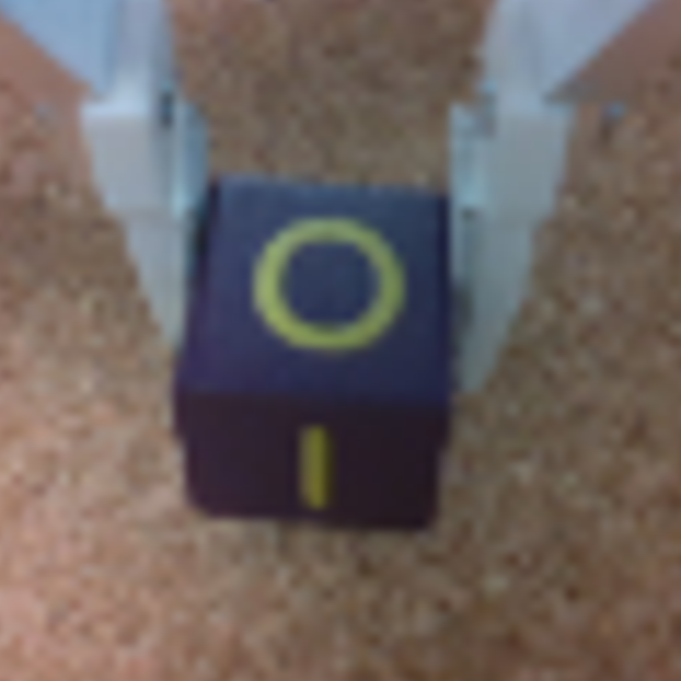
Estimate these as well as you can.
**Question:** camera to the surface at (271, 282) distance pls
Reply in plain English.
**Answer:** The depth is 6.6 in.

**Question:** Is it more than 5 in from the camera to the brown cork table @ (5, 548)?
**Answer:** yep

**Question:** Of the surface at (248, 675) and the surface at (386, 40), which sits deeper in the scene? Reply in plain English.
**Answer:** The surface at (386, 40) is the farther one.

**Question:** Work out how far the surface at (629, 340) is from the camera's viewpoint. Reply in plain English.
**Answer:** The surface at (629, 340) sits about 8.8 in away.

**Question:** Tell me how far into the scene the surface at (432, 132) sits, measured from the camera. Reply in plain English.
**Answer:** 10.2 in or so.

**Question:** Give me the range from the camera to the surface at (225, 294). Reply in plain English.
**Answer:** 6.6 in.

**Question:** Q: distance between the brown cork table @ (5, 548) and the surface at (225, 294)? Reply in plain English.
**Answer:** I get 2.9 in.

**Question:** The surface at (63, 455) — depth? Reply in plain English.
**Answer:** Looks like 8.6 in.

